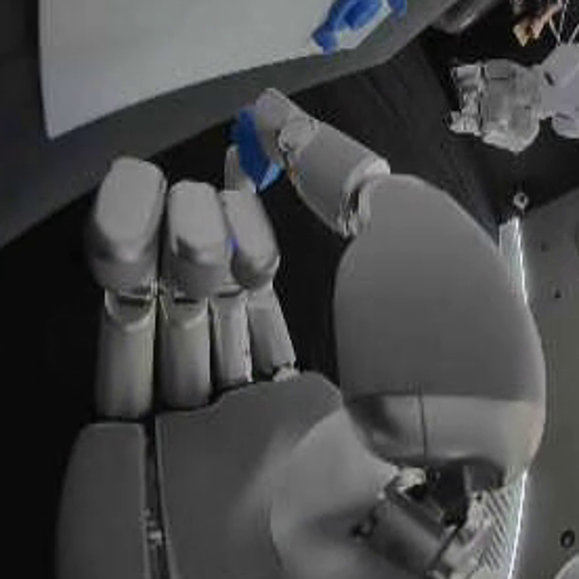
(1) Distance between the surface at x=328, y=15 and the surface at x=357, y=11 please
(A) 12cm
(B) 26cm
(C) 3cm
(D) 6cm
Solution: (C)
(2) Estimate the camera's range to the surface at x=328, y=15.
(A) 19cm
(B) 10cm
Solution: (A)
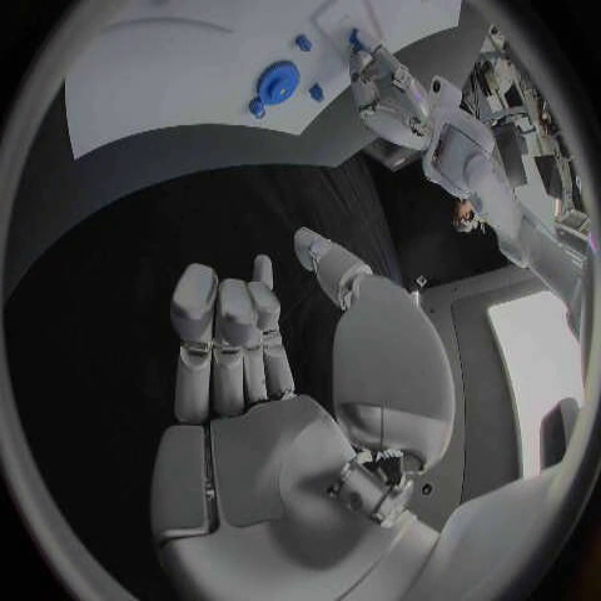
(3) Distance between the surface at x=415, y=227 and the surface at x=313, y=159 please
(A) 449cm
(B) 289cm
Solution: (B)
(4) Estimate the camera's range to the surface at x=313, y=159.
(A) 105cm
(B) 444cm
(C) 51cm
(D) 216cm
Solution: (C)
